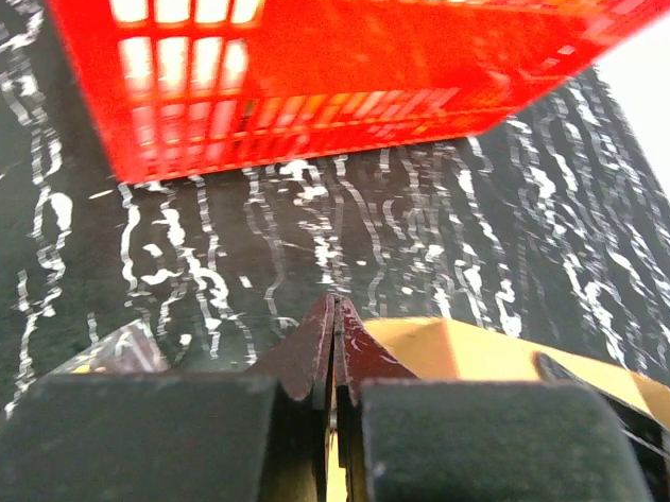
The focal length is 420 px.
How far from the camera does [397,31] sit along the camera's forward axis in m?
0.219

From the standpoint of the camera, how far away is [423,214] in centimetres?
40.6

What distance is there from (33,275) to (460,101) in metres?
0.342

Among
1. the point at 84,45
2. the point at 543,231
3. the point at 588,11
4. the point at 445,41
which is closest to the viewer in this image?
the point at 84,45

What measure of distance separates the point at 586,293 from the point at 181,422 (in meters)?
0.525

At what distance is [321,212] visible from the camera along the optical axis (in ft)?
1.183

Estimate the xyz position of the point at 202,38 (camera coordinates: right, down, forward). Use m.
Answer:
(-0.058, -0.092, 0.179)

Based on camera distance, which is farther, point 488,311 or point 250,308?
point 488,311

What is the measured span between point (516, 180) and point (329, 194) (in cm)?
24.5

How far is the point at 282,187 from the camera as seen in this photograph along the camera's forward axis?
35.4 centimetres

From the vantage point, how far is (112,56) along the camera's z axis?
0.172m

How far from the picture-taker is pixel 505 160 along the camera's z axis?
1.592ft

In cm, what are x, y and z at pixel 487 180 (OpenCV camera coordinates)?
(17.1, -7.8, 46.0)

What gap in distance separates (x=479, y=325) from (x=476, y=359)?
160 millimetres

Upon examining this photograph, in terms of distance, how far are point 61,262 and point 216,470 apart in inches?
11.62

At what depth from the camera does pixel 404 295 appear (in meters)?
0.365

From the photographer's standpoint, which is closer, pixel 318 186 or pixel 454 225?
pixel 318 186

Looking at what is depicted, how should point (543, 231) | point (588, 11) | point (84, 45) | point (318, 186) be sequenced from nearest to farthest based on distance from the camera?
point (84, 45), point (588, 11), point (318, 186), point (543, 231)

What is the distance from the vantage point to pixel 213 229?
0.318 m

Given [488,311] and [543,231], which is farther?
[543,231]

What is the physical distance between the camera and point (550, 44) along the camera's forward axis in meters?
0.304

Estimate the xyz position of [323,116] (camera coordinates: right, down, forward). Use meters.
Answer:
(-0.008, -0.094, 0.289)

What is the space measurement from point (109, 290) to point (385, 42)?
0.232 meters
